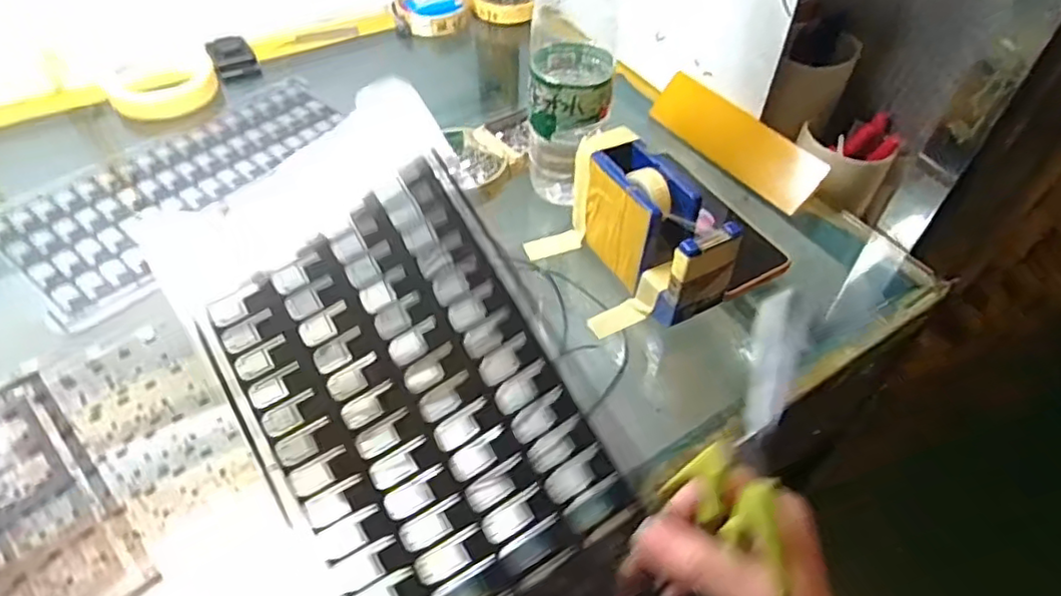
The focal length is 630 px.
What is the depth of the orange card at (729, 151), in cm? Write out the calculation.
Edge pixels: (660, 93), (813, 195)
Actual span ≈ 16.8 cm
Span in the image = √((813 − 660)² + (195 − 93)²) = 184 px
Distance = focal length × actual span ÷ span in the image = 630 × 16.8 ÷ 184 = 57.5 cm
